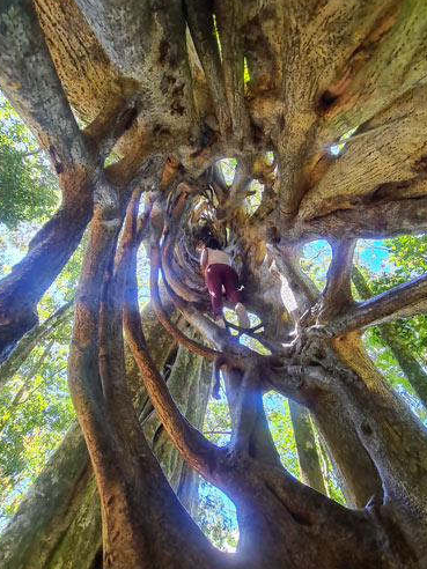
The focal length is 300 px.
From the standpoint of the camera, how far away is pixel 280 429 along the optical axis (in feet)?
24.4

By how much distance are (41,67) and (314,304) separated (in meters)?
2.65

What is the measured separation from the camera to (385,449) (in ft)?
5.48

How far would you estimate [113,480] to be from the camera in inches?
50.9

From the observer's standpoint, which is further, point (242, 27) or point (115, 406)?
point (242, 27)

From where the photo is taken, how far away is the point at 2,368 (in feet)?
20.9

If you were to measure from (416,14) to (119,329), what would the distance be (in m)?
2.34

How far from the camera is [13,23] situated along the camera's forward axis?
1.19 metres

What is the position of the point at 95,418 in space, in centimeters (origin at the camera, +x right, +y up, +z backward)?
(-58, -65, -148)

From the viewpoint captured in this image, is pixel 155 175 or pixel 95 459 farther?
pixel 155 175

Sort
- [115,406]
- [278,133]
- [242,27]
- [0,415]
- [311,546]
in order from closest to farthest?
[311,546], [115,406], [242,27], [278,133], [0,415]

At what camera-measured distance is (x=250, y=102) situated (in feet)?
8.66

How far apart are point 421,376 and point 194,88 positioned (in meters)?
4.10

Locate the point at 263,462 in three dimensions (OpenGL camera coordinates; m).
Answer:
(0.29, -1.05, -1.82)

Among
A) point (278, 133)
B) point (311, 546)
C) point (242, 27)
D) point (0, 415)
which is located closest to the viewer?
point (311, 546)

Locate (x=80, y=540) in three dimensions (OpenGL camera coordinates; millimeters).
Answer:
(-865, -1658, -1978)

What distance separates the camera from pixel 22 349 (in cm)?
639

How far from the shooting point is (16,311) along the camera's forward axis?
119 centimetres

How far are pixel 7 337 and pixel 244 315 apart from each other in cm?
349

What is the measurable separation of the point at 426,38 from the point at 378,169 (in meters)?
0.96

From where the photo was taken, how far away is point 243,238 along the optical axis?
207 inches

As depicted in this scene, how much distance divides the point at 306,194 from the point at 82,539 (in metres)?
3.28

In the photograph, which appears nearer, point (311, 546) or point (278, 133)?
point (311, 546)
